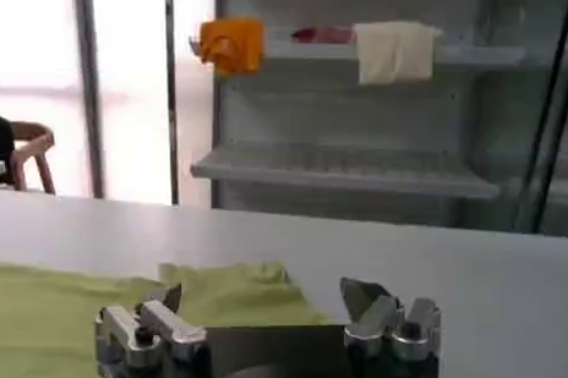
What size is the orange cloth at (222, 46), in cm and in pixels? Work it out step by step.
Actual size ≈ 18.0 cm
Endpoints: (200, 46), (262, 46)
Apparent size = 262 − 200 = 62 px
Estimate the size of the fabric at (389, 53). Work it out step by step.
Actual size ≈ 19.2 cm
Endpoints: (358, 53), (432, 53)
Apparent size = 432 − 358 = 74 px
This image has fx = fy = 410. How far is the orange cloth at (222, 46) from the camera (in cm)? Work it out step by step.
Depth = focal length × actual size / apparent size = 410 × 18.0 / 62 = 119.0 cm
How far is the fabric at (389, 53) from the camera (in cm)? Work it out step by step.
Depth = focal length × actual size / apparent size = 410 × 19.2 / 74 = 106.4 cm
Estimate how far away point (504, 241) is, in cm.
60.7
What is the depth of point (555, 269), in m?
0.52
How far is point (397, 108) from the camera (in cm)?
145.1
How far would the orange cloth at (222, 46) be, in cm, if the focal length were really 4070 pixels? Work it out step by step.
Depth = focal length × actual size / apparent size = 4070 × 18.0 / 62 = 1181.6 cm
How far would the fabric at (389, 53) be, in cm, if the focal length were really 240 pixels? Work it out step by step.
Depth = focal length × actual size / apparent size = 240 × 19.2 / 74 = 62.3 cm
